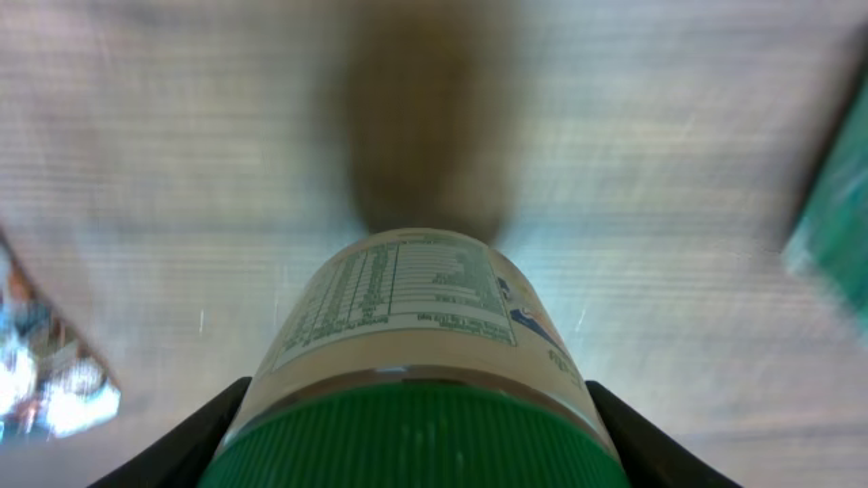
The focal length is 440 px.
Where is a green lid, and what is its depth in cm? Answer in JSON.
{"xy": [399, 434], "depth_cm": 5.6}
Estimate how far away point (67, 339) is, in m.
0.174
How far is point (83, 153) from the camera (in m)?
0.137
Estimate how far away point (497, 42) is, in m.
0.114
